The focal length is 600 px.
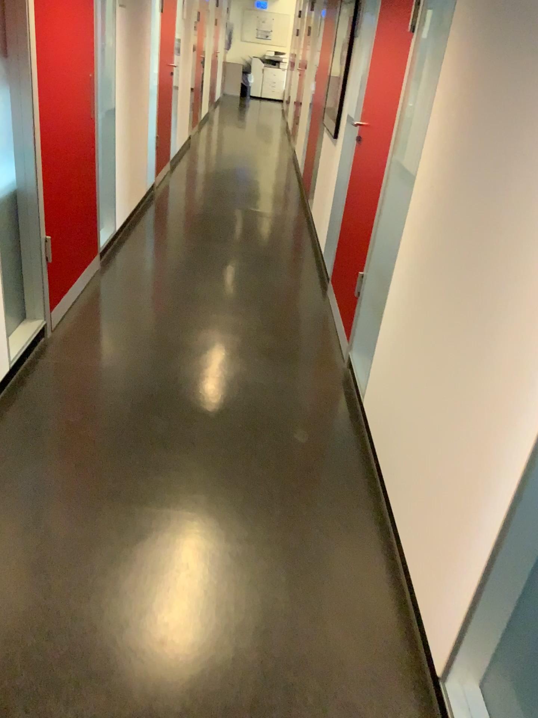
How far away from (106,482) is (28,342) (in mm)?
1053

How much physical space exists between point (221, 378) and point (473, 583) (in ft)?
5.48

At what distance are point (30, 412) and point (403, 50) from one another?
2.21 metres

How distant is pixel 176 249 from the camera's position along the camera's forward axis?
435 cm

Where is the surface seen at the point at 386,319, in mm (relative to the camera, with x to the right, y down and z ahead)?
(456, -121, 2289)

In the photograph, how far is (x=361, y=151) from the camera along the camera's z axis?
315 cm

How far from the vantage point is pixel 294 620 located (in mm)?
1674

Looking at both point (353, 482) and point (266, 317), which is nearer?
point (353, 482)

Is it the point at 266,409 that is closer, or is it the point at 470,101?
the point at 470,101

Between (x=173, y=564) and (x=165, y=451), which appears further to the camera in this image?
(x=165, y=451)

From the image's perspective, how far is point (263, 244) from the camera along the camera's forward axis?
4.73 m

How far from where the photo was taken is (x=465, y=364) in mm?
1485

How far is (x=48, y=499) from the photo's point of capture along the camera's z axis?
6.45ft

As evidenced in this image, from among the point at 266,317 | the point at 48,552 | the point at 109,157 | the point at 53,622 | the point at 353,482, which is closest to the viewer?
the point at 53,622

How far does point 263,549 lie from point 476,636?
72 cm

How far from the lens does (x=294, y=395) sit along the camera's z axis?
2740 mm

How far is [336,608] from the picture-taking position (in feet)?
5.66

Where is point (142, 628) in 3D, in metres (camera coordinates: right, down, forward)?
(-0.33, 0.74, 1.59)

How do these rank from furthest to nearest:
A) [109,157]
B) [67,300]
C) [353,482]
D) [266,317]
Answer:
[109,157] → [266,317] → [67,300] → [353,482]

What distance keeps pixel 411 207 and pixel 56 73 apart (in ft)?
5.63

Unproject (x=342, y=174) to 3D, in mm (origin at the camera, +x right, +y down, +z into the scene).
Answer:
(503, -1206, 4059)

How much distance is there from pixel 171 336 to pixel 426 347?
5.38ft

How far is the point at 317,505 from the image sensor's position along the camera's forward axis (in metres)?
2.11
